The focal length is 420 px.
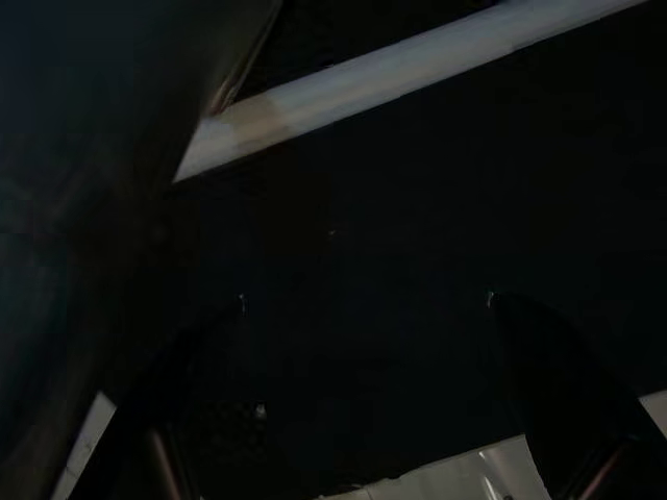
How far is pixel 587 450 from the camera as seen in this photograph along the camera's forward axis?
0.069m

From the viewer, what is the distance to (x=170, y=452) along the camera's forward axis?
0.067m

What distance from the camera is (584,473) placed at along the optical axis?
0.226ft
